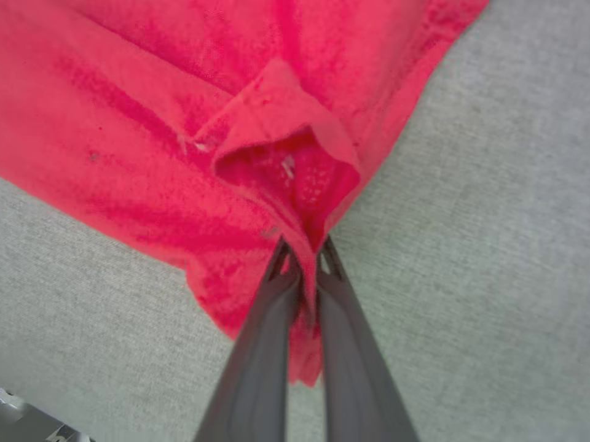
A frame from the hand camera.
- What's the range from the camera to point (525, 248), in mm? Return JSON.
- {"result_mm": 115}
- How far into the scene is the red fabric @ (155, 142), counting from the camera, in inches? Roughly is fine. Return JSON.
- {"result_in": 5}
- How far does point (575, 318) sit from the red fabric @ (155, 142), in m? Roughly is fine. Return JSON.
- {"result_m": 0.19}
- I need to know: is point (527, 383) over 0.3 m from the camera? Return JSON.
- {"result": false}
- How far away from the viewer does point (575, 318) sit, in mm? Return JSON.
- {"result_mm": 115}
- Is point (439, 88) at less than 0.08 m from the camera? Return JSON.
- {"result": false}
